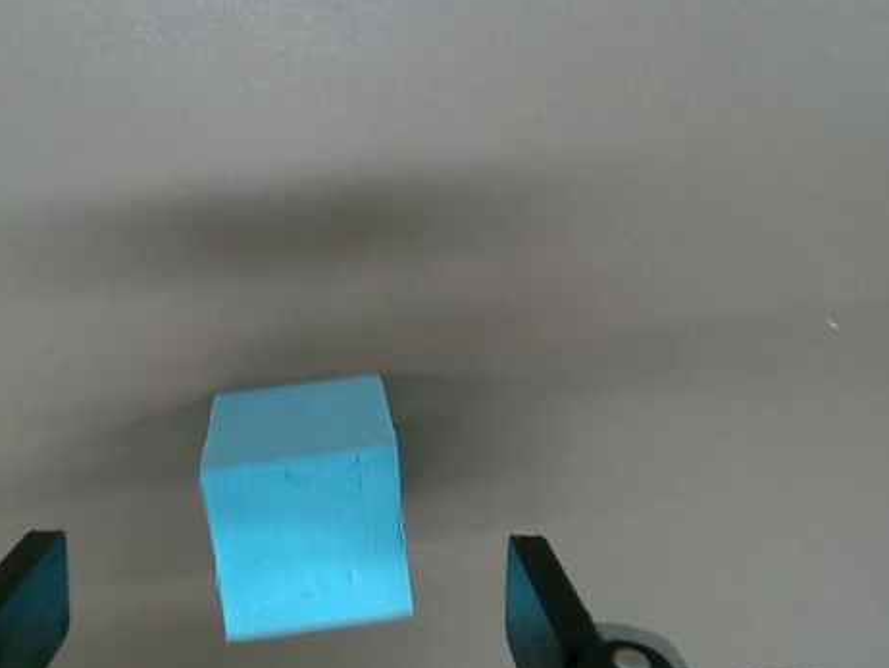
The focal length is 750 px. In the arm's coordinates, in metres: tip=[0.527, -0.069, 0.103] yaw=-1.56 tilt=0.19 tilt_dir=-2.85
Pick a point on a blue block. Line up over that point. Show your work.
Blue block: pixel (299, 455)
Where the gripper would land: (292, 359)
Error right in the picture ≈ 0.002 m
Error up in the picture ≈ -0.009 m
Picture right, in the arm's axes = (cos(yaw), sin(yaw)) = (cos(-1.56), sin(-1.56)) = (0.011, -1.000)
Picture up, in the arm's axes = (-sin(yaw), cos(yaw)) = (1.000, 0.011)
Move = error right × picture right + error up × picture up = 0.002 × (0.011, -1.000) + (-0.009) × (1.000, 0.011) = (-0.009, -0.002) m
Target = tip + move = (0.527, -0.069) + (-0.009, -0.002) = (0.518, -0.071) m
Length of the move = √((-0.009)² + (-0.002)²) = 0.009 m
Lined up before moving (within 0.02 m)? 0.009 < 0.02, so yes
